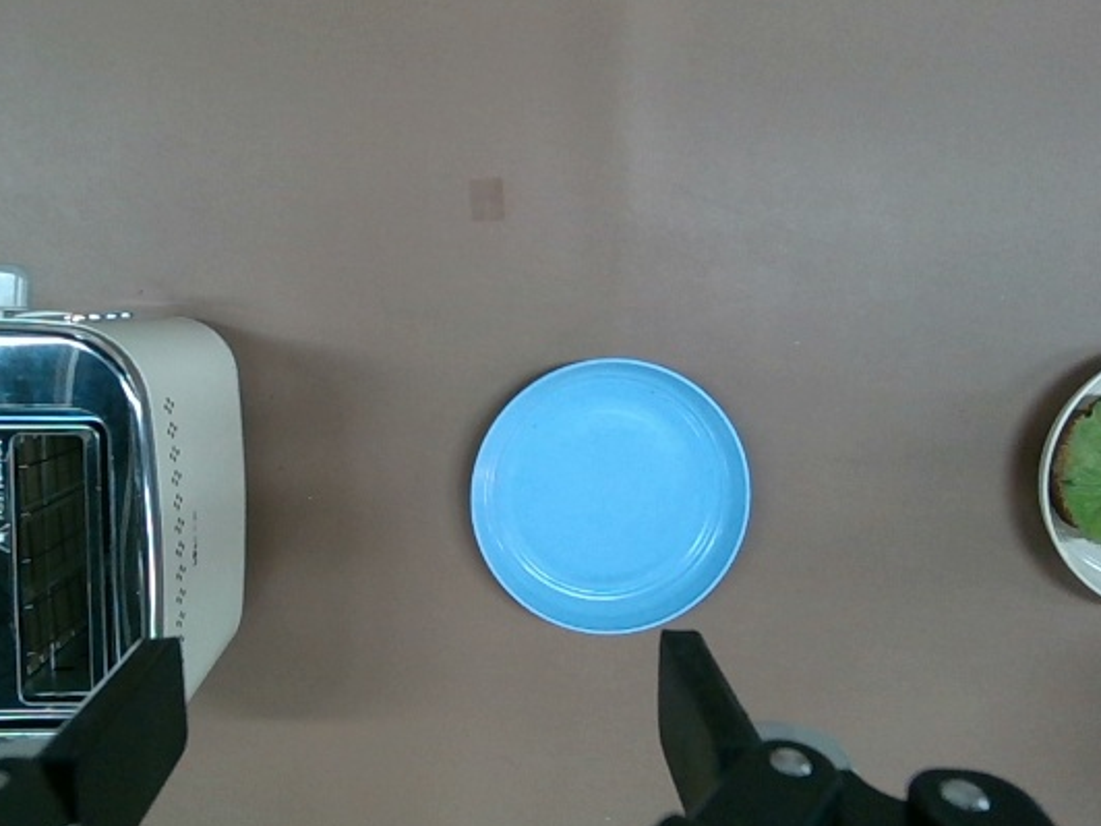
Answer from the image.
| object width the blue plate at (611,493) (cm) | 19.7 |
